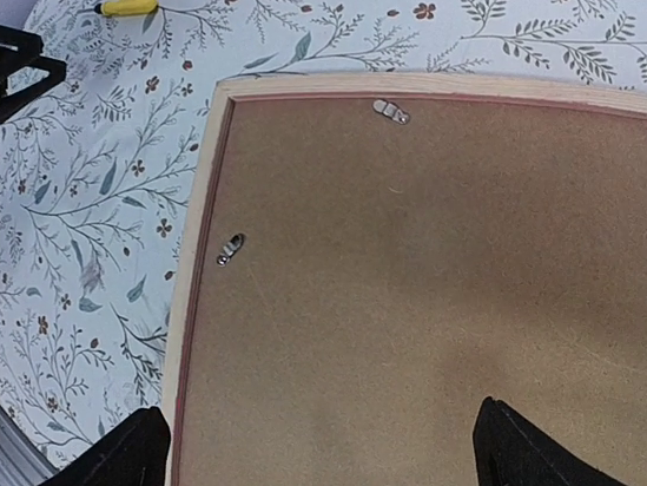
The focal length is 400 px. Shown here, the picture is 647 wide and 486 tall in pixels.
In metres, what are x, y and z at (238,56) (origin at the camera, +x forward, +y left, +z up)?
(0.288, 0.067, 0.147)

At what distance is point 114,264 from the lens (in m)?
0.29

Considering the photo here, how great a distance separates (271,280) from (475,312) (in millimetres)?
118

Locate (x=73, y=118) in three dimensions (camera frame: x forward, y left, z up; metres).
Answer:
(0.345, 0.257, 0.126)

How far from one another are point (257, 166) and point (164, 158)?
0.09 metres

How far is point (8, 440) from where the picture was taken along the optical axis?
1.043 ft

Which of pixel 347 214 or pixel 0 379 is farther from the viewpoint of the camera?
pixel 0 379

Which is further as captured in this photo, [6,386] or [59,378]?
[6,386]

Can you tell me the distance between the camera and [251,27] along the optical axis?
0.951 feet

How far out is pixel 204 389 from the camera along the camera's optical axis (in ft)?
0.79

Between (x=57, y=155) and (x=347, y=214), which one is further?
(x=57, y=155)

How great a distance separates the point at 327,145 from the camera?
0.24 metres

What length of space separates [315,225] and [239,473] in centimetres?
16.5

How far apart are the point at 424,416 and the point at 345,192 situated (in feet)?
0.44

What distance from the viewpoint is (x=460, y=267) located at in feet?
0.68

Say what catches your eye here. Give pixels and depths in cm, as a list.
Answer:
- yellow pen (126,6): 33.6 cm

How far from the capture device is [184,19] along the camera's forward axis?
12.48 inches

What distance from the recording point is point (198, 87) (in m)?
0.29
